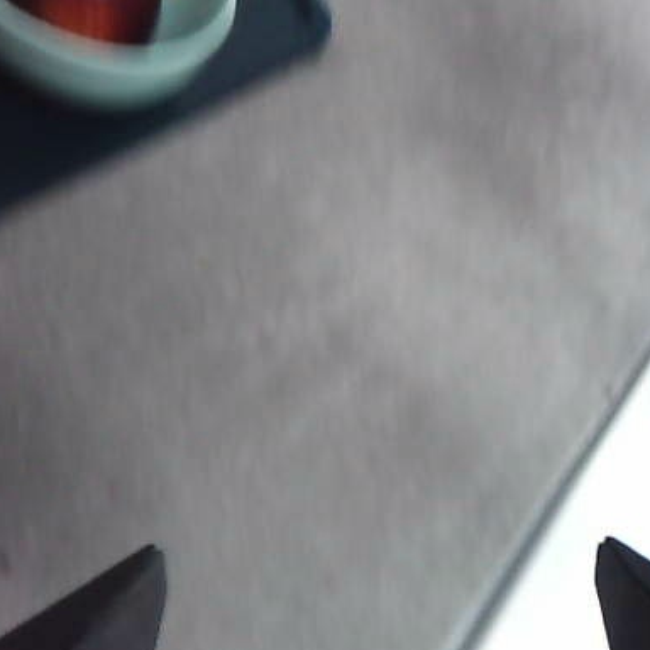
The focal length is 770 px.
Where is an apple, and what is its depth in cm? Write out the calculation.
Location: (109, 5)
Endpoints: (21, 7), (158, 7)
Span in pixels = 158 - 21 = 137 px
Actual span ~ 5.5 cm
Distance = focal length * actual span / span in pixels = 770 * 5.5 / 137 = 30.9 cm
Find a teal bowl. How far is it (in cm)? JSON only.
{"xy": [83, 71], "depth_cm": 31.9}
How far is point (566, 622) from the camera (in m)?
0.364
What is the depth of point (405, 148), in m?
0.442
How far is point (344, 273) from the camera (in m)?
0.387
